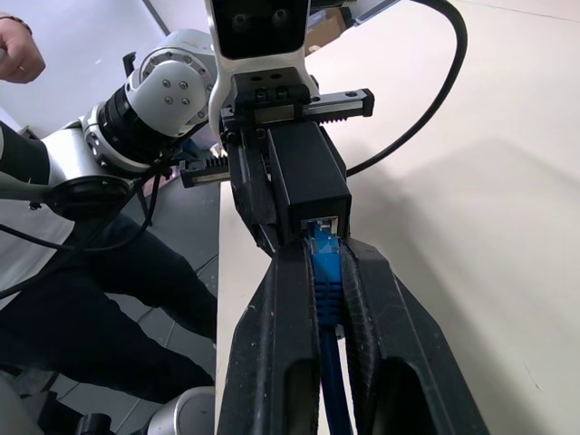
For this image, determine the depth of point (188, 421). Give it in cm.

Along the camera's viewing axis, point (188, 421) is 37 cm out.

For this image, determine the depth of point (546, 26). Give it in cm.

Point (546, 26) lies at roughly 34 cm from the camera.

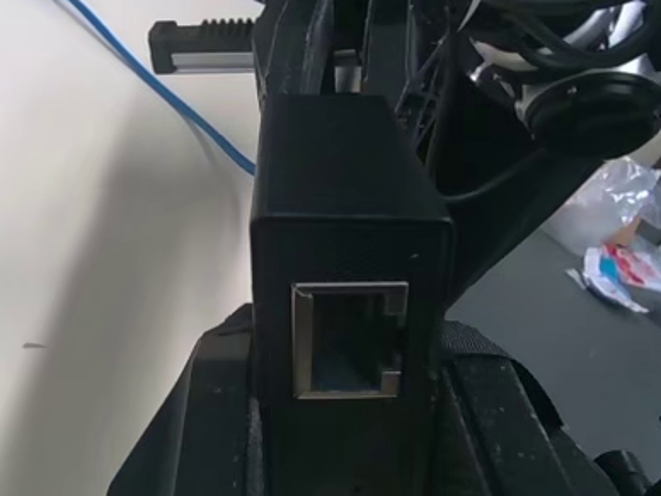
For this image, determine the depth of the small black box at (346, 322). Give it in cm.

Along the camera's viewing axis, the small black box at (346, 322) is 7 cm out.

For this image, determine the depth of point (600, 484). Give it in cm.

Point (600, 484) lies at roughly 6 cm from the camera.

